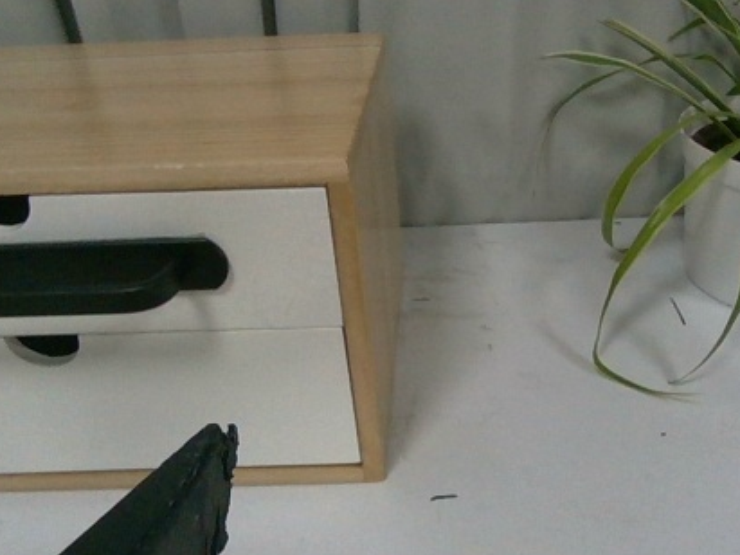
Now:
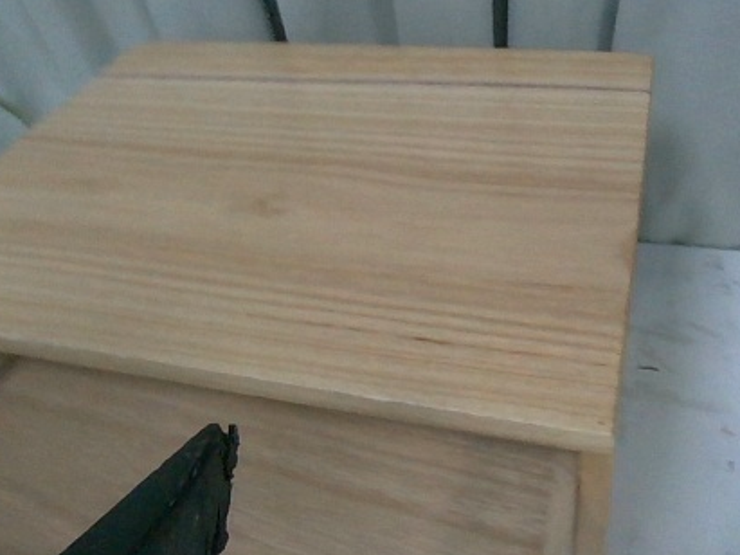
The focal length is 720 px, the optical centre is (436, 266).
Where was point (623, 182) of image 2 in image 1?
[359, 77]
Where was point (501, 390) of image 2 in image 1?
[266, 154]
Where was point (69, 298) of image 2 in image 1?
out of view
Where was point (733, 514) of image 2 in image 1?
[493, 376]
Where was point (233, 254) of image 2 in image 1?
[53, 125]
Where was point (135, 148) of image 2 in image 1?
out of view
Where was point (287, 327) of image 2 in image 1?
[101, 147]
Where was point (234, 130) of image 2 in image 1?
[47, 77]
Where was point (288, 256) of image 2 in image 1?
[100, 121]
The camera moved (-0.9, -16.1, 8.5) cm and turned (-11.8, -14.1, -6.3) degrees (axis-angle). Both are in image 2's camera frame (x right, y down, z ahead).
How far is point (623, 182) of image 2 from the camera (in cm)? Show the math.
In image 1: (359, 77)
Lens distortion: small
With the camera's turn undone = (359, 77) rotated by (11.8, 14.1, 6.3) degrees = (570, -94)
Parallax in y = -94 − 182 = -276 px
Pixels from centre = -94 − 266 = -360 px
Depth = (focal length × move down − pixels from centre × move ahead) / parallax = (720 × (-16.1) − (-360) × 8.5) / (-276) = (-11592 − (-3060)) / (-276) = -8532 / (-276) = 30.9 cm
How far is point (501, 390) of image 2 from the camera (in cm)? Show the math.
In image 1: (266, 154)
Lens distortion: small
With the camera's turn undone = (266, 154) rotated by (11.8, 14.1, 6.3) degrees = (464, -10)
Parallax in y = -10 − 390 = -400 px
Pixels from centre = -10 − 266 = -276 px
Depth = (focal length × move down − pixels from centre × move ahead) / parallax = (720 × (-16.1) − (-276) × 8.5) / (-400) = (-11592 − (-2346)) / (-400) = -9246 / (-400) = 23.1 cm
